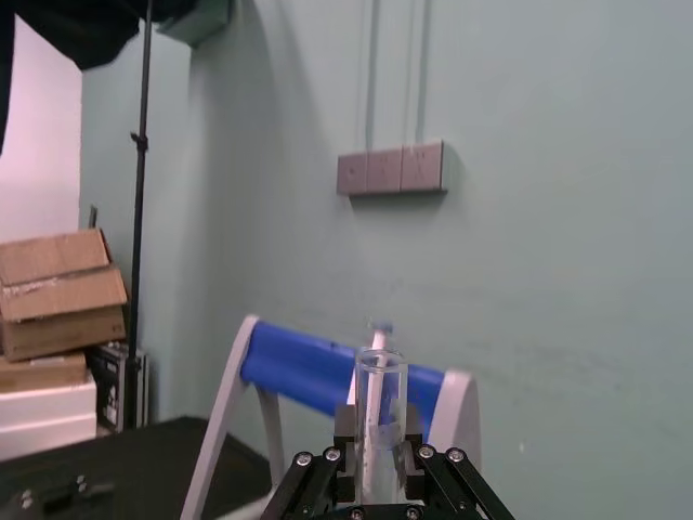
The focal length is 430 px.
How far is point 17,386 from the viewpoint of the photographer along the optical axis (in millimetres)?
1494

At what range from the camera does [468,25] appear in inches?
30.62

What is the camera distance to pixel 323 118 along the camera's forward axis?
1.03 meters

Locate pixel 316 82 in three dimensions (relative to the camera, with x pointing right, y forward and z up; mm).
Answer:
(-84, 1053, 456)

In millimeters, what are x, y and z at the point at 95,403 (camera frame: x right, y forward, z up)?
(-1034, 1715, -555)

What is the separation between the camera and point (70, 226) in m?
2.37

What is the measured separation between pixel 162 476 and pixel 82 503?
0.893 feet

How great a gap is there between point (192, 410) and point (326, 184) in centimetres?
96.4

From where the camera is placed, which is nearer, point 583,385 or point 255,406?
point 583,385

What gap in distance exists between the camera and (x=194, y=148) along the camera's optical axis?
1470 millimetres

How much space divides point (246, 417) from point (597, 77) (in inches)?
46.20

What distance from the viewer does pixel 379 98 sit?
917 millimetres

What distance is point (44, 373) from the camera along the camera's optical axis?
1.54 m

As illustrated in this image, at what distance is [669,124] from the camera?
57.5 centimetres

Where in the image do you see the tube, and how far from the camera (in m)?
[377,400], 0.147 m

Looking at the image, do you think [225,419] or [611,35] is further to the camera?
[611,35]

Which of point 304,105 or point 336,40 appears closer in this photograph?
point 336,40

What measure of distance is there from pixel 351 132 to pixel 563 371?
652mm
